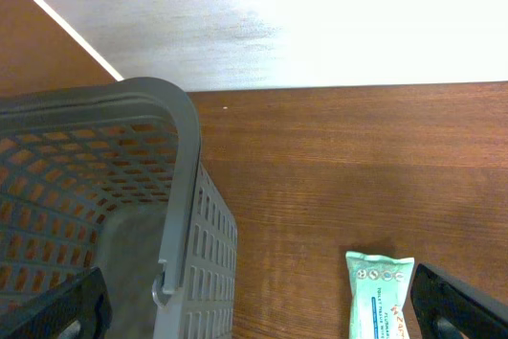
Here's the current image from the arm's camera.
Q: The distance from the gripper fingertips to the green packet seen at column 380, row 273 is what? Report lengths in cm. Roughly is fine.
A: 35 centimetres away.
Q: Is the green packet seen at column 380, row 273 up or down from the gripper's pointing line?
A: Move the gripper down.
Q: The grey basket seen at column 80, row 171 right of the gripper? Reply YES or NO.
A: NO.
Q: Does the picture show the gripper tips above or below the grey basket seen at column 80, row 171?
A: The gripper tips appear below the grey basket seen at column 80, row 171 in the picture.
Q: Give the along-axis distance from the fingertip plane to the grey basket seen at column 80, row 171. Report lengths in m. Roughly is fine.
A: Close to 0.30 metres.
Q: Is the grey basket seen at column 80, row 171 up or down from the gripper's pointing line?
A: The gripper should go down.
